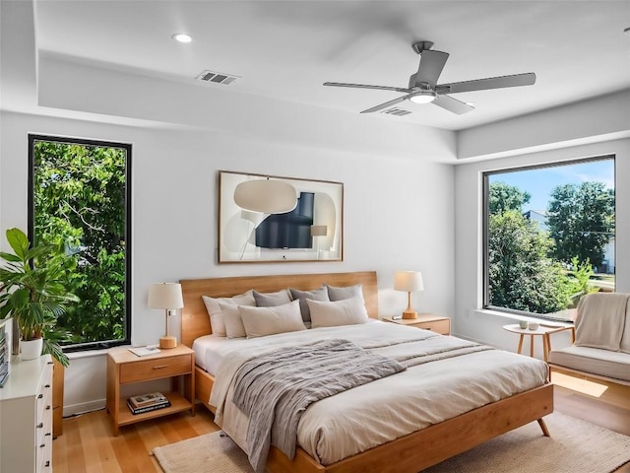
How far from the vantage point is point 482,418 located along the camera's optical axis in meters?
2.85

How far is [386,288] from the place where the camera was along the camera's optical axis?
18.0ft

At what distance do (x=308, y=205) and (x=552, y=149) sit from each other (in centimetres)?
272

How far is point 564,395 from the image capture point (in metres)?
4.12

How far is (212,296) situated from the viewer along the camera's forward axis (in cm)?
421

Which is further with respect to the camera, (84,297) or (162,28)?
(84,297)

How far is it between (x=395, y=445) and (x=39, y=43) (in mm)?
3421

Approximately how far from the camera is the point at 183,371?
3.63 meters

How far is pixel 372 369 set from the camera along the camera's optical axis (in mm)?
2914

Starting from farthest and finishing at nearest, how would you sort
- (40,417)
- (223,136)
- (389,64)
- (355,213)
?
(355,213) → (223,136) → (389,64) → (40,417)

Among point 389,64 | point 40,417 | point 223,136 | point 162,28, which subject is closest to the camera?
point 40,417

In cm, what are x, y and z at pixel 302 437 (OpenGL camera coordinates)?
(-6, -103, -234)

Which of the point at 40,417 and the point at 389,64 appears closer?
the point at 40,417

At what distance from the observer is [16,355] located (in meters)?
2.64

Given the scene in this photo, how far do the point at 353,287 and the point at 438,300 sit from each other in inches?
65.1

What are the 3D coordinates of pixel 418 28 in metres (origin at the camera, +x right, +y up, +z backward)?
(0.65, 1.30, -2.84)

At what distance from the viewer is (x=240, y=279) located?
4.38m

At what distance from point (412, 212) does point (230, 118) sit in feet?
8.75

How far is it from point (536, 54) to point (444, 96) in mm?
750

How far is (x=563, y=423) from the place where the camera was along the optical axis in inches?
139

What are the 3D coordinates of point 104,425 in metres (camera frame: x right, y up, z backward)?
(-1.61, -1.44, -3.48)

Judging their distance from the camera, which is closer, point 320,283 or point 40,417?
point 40,417

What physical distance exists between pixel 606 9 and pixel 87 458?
4.23 m
